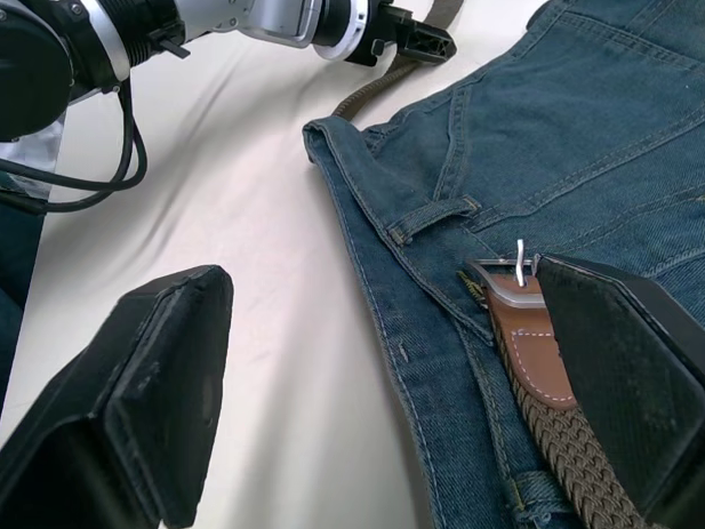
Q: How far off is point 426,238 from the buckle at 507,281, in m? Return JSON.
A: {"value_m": 0.05}
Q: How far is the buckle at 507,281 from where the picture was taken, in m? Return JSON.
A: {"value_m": 0.19}
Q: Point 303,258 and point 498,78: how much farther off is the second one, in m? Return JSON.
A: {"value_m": 0.07}
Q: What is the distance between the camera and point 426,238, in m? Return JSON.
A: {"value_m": 0.23}
